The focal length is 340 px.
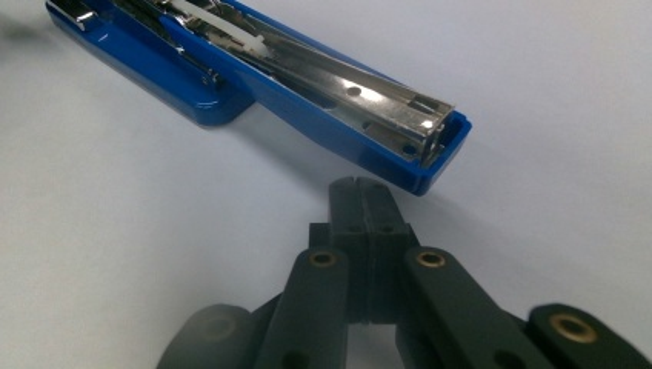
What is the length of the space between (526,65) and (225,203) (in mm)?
144

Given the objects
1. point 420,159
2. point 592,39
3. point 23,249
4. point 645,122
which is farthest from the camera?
point 592,39

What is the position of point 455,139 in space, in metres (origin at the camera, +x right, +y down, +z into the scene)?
(0.034, -0.012, 0.088)

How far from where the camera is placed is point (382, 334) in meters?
0.096

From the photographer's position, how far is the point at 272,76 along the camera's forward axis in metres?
0.107

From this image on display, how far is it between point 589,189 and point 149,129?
169mm

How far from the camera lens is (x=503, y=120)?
13.5 centimetres

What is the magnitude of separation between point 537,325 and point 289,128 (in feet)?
0.346

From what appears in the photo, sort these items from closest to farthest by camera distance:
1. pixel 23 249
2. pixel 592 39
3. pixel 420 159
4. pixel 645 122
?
1. pixel 420 159
2. pixel 23 249
3. pixel 645 122
4. pixel 592 39

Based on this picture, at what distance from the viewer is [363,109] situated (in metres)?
0.091

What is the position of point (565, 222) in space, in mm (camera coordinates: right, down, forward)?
(81, 13, 112)

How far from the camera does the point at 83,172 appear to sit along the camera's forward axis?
0.417ft

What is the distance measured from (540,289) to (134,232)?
0.436 feet

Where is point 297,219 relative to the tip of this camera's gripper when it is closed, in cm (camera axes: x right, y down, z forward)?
(-1.8, 0.6, 0.3)

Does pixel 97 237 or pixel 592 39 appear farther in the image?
pixel 592 39

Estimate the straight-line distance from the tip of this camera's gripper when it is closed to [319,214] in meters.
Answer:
0.012

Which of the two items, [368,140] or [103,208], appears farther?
[103,208]

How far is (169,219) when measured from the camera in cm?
11.6

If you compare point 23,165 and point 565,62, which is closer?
point 23,165

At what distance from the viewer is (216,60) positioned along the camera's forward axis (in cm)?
11.6

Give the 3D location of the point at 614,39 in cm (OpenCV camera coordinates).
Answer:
(13.7, -6.9, 15.8)

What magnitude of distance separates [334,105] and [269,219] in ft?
0.149

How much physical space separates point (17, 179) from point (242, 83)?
0.095 meters

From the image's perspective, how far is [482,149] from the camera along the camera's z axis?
0.128 meters

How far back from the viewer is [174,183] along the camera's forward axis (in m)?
0.124

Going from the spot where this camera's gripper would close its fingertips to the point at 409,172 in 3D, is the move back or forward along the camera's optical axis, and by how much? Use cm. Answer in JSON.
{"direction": "back", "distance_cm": 2.6}

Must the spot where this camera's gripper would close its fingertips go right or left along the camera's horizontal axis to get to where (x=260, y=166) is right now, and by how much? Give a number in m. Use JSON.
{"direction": "left", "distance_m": 0.033}
